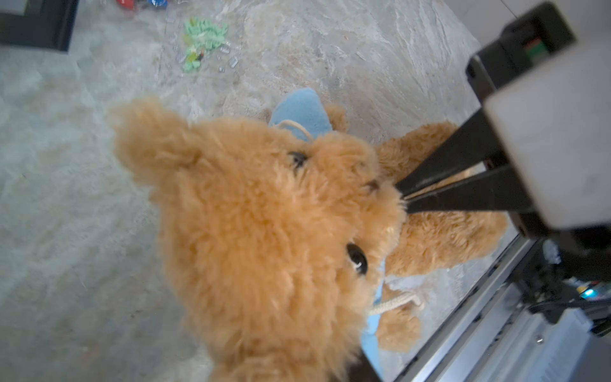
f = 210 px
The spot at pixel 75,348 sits 17 centimeters from the camera.
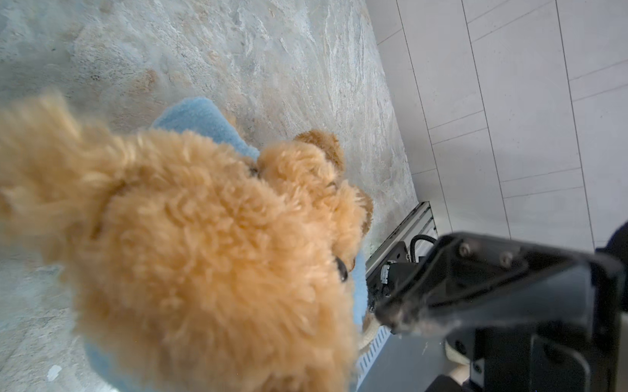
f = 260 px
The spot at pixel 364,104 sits 56 centimeters from the camera.
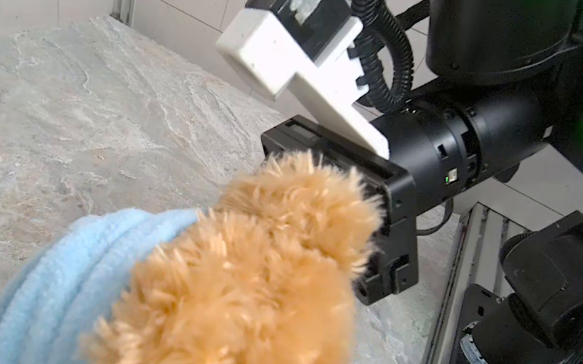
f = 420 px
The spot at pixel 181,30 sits 84 centimeters from the camera.
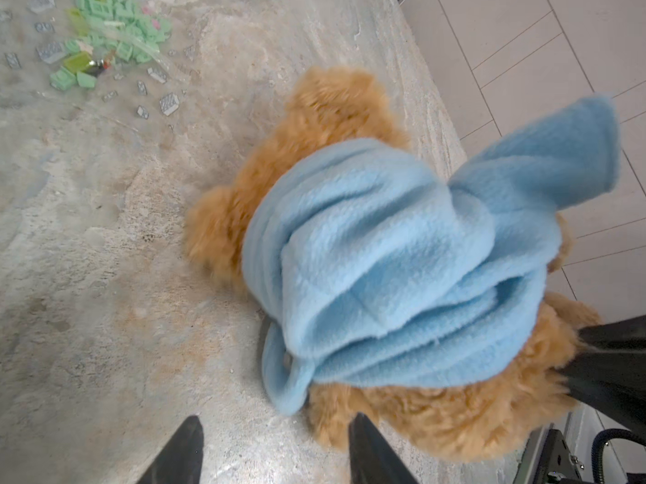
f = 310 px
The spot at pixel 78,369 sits 12 centimeters from the camera.
